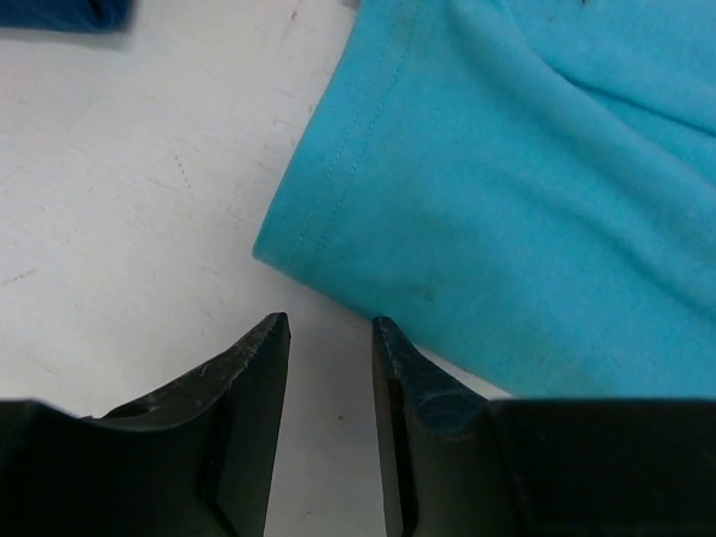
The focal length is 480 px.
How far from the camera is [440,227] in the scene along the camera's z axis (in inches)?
5.70

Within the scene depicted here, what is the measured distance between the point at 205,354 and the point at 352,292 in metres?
0.057

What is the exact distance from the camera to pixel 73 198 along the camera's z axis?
17.4cm

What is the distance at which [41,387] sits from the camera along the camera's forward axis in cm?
17.3

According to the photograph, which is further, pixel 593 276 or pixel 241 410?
pixel 593 276

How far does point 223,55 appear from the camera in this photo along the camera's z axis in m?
0.166

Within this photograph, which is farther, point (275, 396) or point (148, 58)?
point (148, 58)

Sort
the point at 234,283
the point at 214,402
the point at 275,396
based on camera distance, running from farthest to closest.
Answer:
the point at 234,283 → the point at 275,396 → the point at 214,402

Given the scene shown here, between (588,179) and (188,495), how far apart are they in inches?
5.13

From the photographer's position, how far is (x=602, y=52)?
0.461 ft

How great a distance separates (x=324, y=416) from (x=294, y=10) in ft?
0.451

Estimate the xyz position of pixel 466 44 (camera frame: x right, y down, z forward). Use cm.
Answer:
(3.3, -6.8, 14.5)

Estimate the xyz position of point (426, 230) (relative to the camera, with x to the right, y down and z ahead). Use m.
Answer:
(0.021, -0.012, 0.146)

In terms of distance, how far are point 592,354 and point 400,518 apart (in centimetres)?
8.4

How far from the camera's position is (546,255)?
0.462ft

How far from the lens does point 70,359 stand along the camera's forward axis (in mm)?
171

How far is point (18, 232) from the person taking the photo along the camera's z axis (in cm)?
17.8

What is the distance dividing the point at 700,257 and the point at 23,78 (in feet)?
0.790

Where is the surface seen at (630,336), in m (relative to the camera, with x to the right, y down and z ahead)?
(0.078, 0.020, 0.137)

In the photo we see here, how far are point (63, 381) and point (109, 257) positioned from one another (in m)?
0.050

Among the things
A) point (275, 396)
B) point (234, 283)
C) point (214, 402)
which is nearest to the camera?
point (214, 402)

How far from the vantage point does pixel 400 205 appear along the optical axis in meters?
0.148

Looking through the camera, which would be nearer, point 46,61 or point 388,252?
point 388,252
